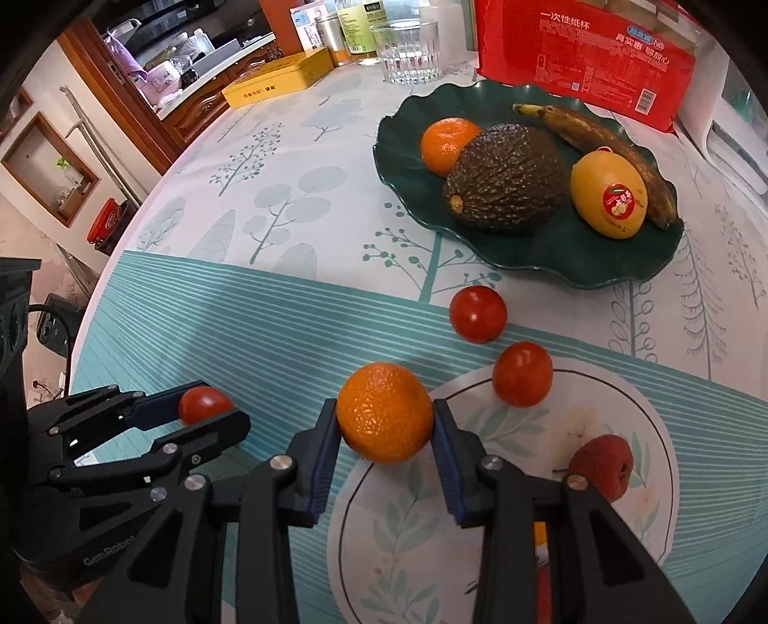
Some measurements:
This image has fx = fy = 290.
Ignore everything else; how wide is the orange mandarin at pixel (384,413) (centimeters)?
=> My estimate is 3.8 cm.
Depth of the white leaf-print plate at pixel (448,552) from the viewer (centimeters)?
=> Somewhere near 10.9 cm.
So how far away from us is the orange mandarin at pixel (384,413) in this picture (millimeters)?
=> The orange mandarin at pixel (384,413) sits about 98 mm away.
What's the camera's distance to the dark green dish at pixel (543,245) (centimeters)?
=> I'd say 14.7 cm.
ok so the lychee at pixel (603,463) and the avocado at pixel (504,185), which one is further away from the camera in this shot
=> That's the avocado.
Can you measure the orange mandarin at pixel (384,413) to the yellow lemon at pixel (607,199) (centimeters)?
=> It comes to 16.0 cm.
